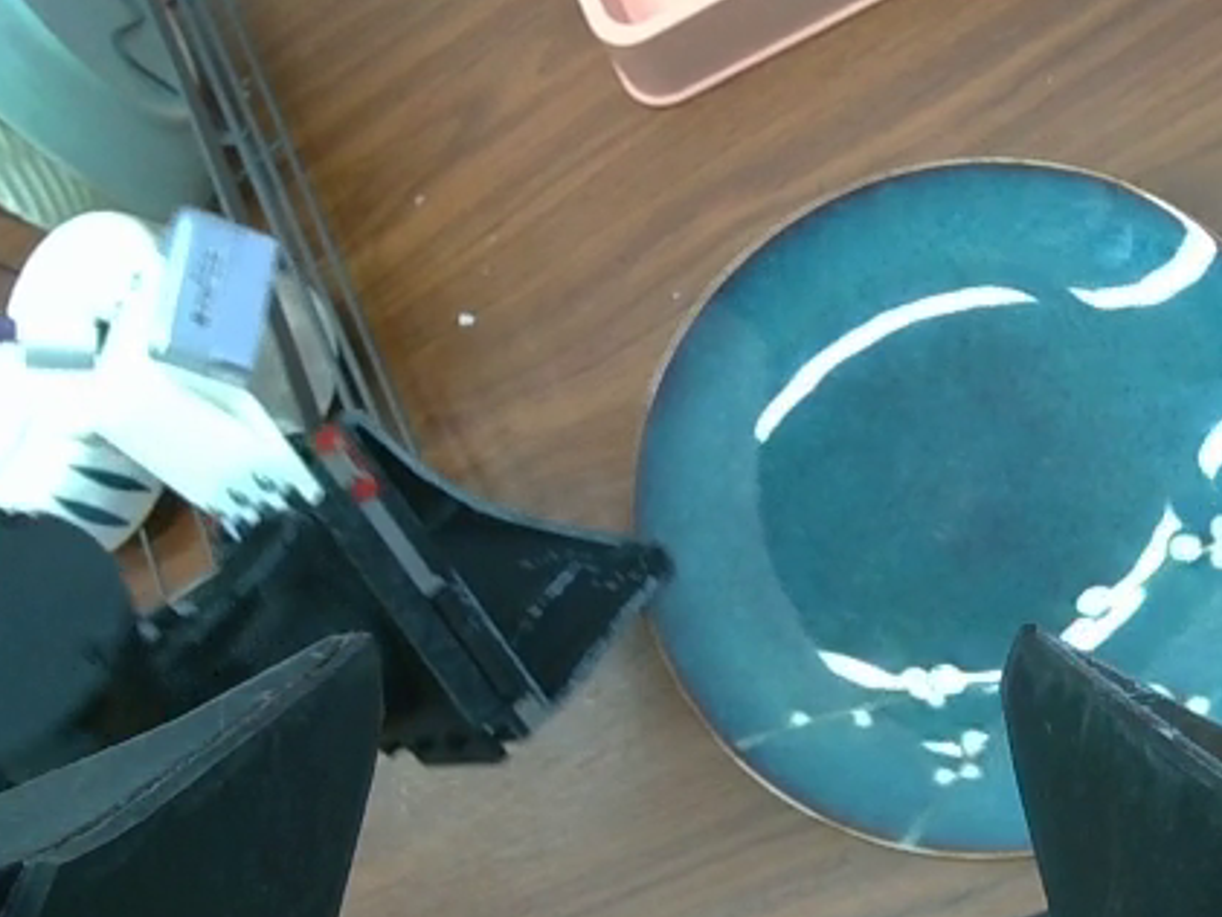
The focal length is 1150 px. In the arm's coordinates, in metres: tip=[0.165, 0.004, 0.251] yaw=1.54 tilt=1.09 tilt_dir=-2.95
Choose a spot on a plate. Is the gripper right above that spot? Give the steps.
Plate: at (997, 399)
Spot straight below the gripper: (991, 693)
Gap right in the picture ≈ 0.008 m
Gap up in the picture ≈ 0.093 m
Picture right, in the arm's axes = (cos(yaw), sin(yaw)) = (cos(1.54), sin(1.54)) = (0.031, 1.000)
Picture up, in the arm's axes = (-sin(yaw), cos(yaw)) = (-1.000, 0.031)
Move = gap right × picture right + gap up × picture up = 0.008 × (0.031, 1.000) + 0.093 × (-1.000, 0.031) = (-0.093, 0.011) m
New position = tip + move = (0.165, 0.004) + (-0.093, 0.011) = (0.072, 0.015) m
Length of the move = √((-0.093)² + 0.011²) = 0.094 m
Lined up (within 0.02 m)? 0.094 ≥ 0.02, so no
